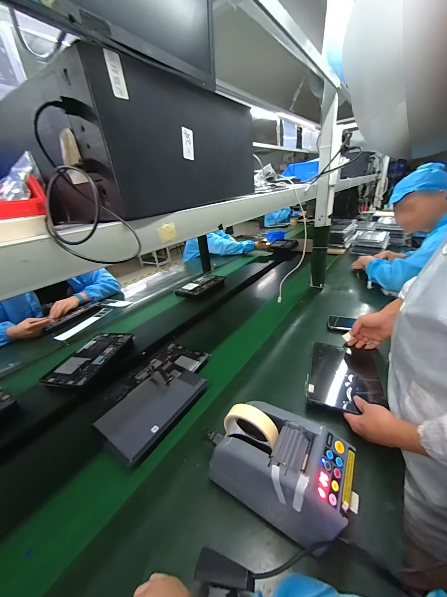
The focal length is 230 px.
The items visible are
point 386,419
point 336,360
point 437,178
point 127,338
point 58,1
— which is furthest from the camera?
point 437,178

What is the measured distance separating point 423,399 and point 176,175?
1.876 feet

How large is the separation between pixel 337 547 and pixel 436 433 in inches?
8.80

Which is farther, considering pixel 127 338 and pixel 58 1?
pixel 127 338

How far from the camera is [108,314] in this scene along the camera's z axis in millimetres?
1118

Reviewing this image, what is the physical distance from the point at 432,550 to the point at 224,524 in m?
0.408

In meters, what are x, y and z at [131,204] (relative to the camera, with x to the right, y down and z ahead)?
(-0.125, -0.127, 0.311)

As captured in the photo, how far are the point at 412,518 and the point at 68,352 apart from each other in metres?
1.075

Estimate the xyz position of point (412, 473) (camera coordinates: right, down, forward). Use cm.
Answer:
(34.3, 31.8, 41.5)

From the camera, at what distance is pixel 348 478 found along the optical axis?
12.33 inches

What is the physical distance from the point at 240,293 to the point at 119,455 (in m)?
1.122

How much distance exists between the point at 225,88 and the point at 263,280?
41.89 inches

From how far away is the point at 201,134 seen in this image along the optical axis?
39.1 centimetres

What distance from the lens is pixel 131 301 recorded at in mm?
1193

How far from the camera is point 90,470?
44.8cm

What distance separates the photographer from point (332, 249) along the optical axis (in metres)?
1.578

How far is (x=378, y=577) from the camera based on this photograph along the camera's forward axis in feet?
1.032

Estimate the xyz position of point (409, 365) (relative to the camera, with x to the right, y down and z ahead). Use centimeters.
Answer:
(34.2, 12.3, 42.2)

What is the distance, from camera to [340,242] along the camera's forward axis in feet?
5.144

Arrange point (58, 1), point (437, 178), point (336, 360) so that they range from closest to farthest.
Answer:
point (58, 1), point (336, 360), point (437, 178)

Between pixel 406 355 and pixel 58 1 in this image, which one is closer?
pixel 58 1

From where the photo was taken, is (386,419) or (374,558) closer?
(374,558)

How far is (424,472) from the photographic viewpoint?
0.393 meters
